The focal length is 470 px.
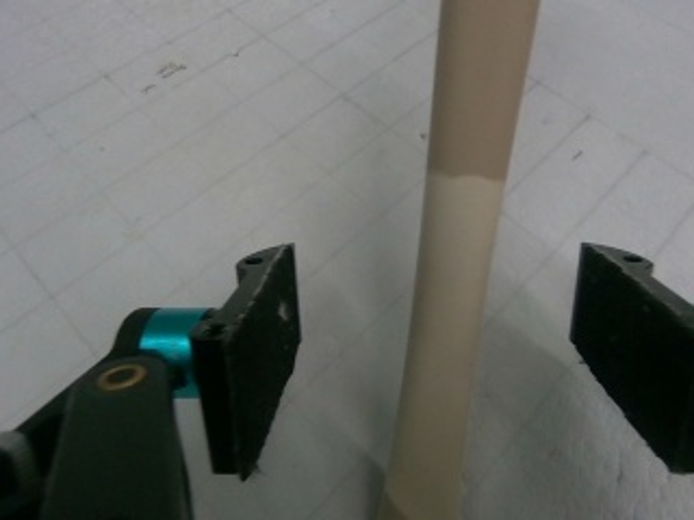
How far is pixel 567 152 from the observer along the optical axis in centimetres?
13.1

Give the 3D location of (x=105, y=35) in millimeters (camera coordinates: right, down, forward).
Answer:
(-80, -75, 163)

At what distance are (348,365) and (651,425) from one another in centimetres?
6.0

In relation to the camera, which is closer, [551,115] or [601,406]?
[601,406]

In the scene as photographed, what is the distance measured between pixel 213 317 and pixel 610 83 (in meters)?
0.142

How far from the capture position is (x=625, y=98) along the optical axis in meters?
0.140

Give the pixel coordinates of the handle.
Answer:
(471, 217)

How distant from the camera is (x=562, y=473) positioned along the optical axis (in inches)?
3.62

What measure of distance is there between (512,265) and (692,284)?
4.5 centimetres

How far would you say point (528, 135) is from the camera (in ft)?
0.442

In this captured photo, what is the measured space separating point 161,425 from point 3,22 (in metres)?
0.177

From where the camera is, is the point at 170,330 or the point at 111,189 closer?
the point at 170,330

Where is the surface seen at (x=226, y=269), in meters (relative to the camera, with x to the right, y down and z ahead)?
(-0.029, 0.002, 0.118)

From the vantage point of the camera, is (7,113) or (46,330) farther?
(7,113)

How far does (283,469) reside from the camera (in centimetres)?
9.6

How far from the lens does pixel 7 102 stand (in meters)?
0.150

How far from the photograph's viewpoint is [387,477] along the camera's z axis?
93 mm

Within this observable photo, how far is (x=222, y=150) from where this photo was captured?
0.448 ft
